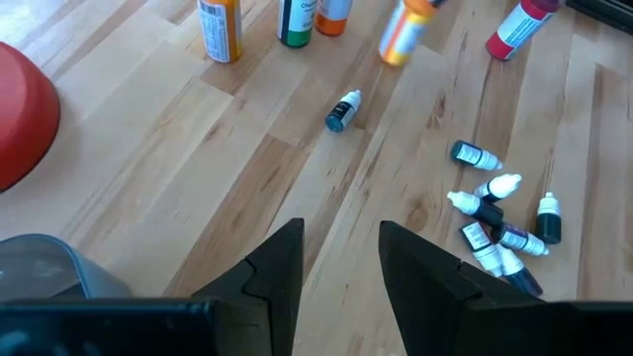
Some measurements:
When the surface at column 371, row 63 and the single small bottle at column 343, row 110 are compared by camera distance, the farther is the surface at column 371, row 63.
The surface at column 293, row 163 lies at roughly 28.1cm from the camera.
When the surface at column 136, row 143 and the surface at column 527, row 72 are compared by distance to the camera, the closer is the surface at column 136, row 143.
In camera coordinates, the surface at column 360, row 186 has a depth of 28.3cm.
The camera is separated from the surface at column 64, row 220 by 23.2cm.
Along the camera's viewing axis, the surface at column 447, row 143 is 31.7cm out.
The single small bottle at column 343, row 110 and the surface at column 136, row 143 sit about 17.8cm from each other.
The Euclidean distance from the surface at column 293, row 163 to the surface at column 447, row 143 measures 15.6cm.
